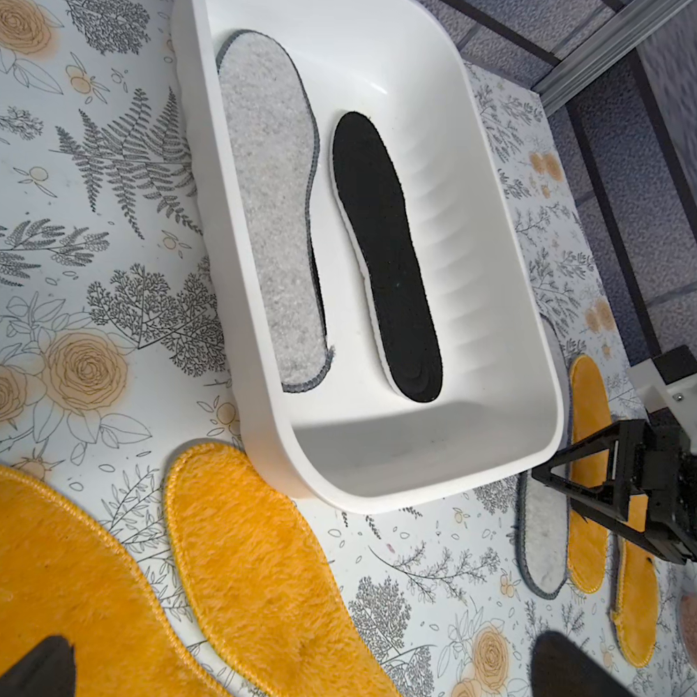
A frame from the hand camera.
Question: Give me a length estimate for the black insole near 370,193.
Answer: 0.232 m

Question: Distance of the black insole near 370,193 from the lens?
Answer: 0.376 m

